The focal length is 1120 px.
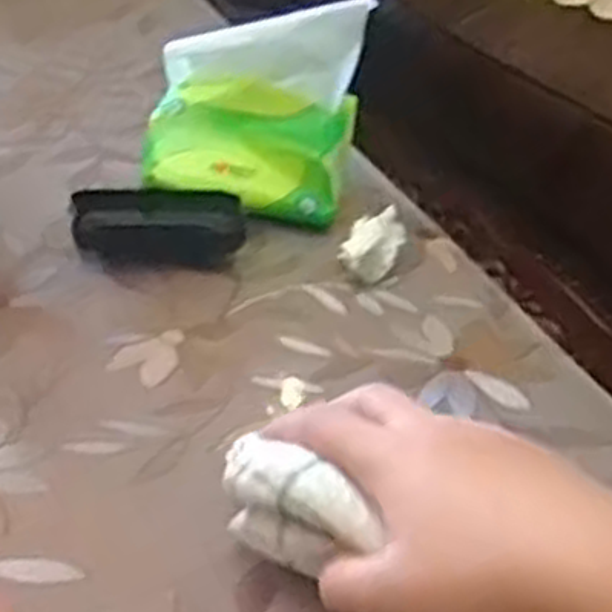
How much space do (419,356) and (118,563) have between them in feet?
0.77

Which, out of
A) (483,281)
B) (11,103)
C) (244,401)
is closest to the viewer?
(244,401)

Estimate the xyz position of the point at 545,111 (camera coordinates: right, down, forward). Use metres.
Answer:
(0.264, -0.217, 1.272)

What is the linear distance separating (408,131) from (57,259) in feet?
2.89

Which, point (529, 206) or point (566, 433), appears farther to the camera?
point (529, 206)

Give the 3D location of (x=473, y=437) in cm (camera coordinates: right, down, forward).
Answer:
(6.5, 5.2, 44.6)

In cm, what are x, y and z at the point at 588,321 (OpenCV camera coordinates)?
(32.0, 1.8, 130.9)

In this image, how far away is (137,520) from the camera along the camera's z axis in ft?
1.73

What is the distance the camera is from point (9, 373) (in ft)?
1.95

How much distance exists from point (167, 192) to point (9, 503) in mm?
275

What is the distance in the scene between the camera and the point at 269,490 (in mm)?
475

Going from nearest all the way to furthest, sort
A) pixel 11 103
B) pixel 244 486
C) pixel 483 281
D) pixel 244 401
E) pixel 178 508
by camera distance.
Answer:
pixel 244 486
pixel 178 508
pixel 244 401
pixel 483 281
pixel 11 103

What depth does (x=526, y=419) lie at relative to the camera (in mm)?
626

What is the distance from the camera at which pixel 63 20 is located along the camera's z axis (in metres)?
0.99

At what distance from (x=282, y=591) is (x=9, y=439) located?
0.531ft

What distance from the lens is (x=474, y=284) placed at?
0.73m

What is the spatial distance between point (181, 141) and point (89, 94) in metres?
0.17

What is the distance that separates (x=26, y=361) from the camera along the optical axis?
60.6 cm

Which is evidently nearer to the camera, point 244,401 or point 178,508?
point 178,508

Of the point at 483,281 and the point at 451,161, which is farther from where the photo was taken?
the point at 451,161

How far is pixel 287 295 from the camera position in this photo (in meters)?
0.69

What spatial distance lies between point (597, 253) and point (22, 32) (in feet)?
2.18

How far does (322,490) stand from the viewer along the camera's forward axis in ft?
1.53
